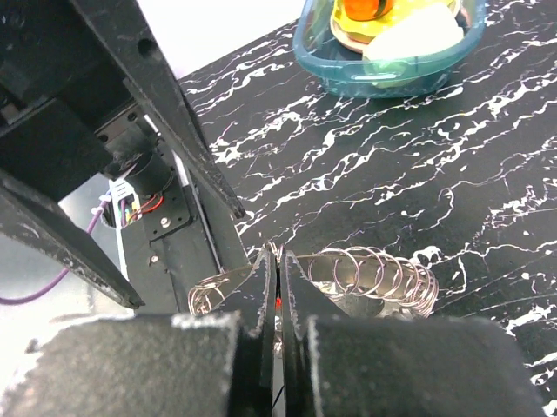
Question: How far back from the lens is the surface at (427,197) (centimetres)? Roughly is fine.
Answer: The camera is 41 centimetres from the surface at (427,197).

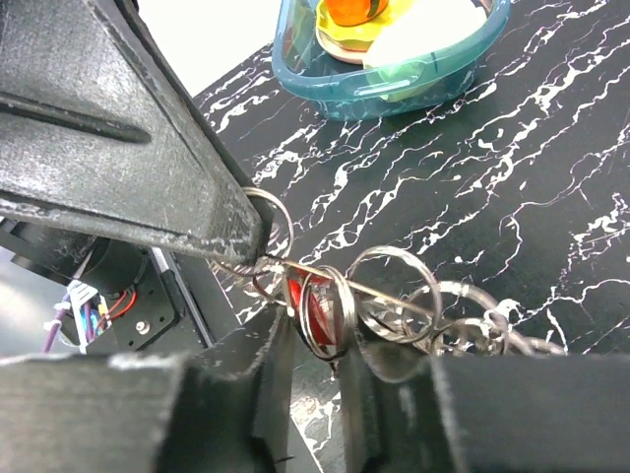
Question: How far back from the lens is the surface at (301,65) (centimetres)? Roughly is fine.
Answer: The camera is 48 centimetres from the surface at (301,65).

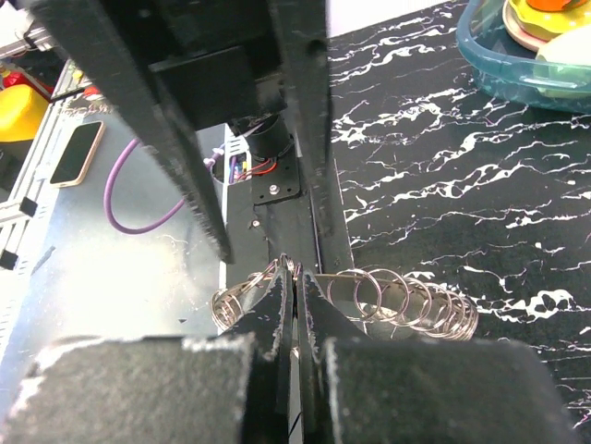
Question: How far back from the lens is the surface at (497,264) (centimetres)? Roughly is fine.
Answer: The camera is 38 centimetres from the surface at (497,264).

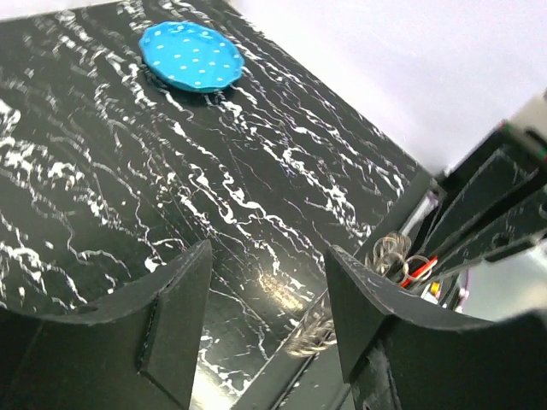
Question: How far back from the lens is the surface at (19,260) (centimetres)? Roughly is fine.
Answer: The camera is 38 centimetres from the surface at (19,260).

